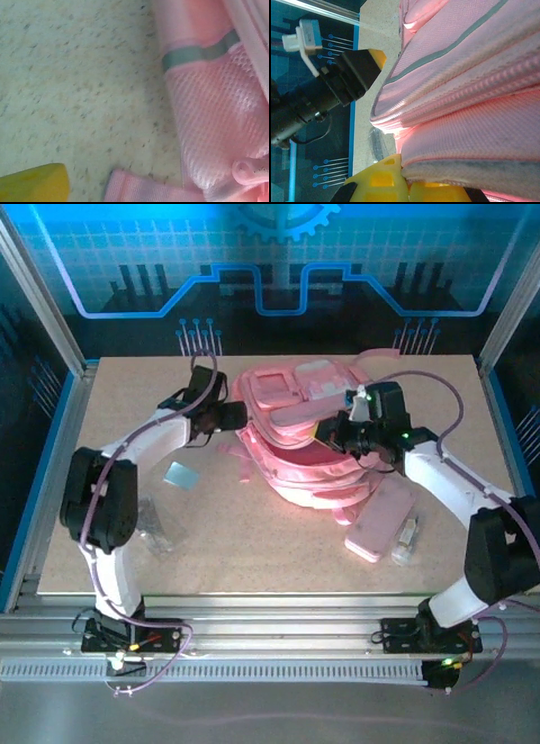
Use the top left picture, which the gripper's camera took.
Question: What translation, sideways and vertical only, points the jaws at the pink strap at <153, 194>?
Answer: left by 1.2 centimetres / down by 8.2 centimetres

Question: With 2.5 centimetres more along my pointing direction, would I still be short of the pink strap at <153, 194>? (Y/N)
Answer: Y

